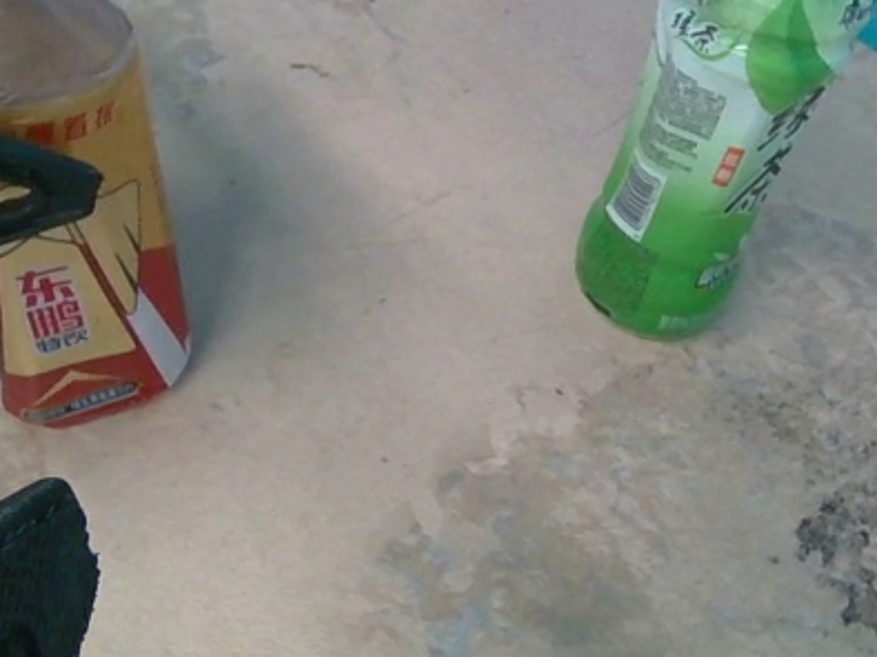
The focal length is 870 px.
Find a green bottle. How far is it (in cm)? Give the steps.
Pixel: (731, 78)
Endpoints: (657, 2), (826, 86)
Size in pixels = √((826 − 657)² + (86 − 2)²) = 189 px
True size ≈ 6.1 cm
Depth = focal length × true size ÷ size in pixels = 870 × 6.1 ÷ 189 = 28.1 cm
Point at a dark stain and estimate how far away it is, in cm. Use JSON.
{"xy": [855, 542], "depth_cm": 31.8}
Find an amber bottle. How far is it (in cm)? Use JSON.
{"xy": [58, 287], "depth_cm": 25.6}
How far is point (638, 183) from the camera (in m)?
0.329
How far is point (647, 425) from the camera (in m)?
0.341
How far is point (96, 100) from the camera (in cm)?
22.7
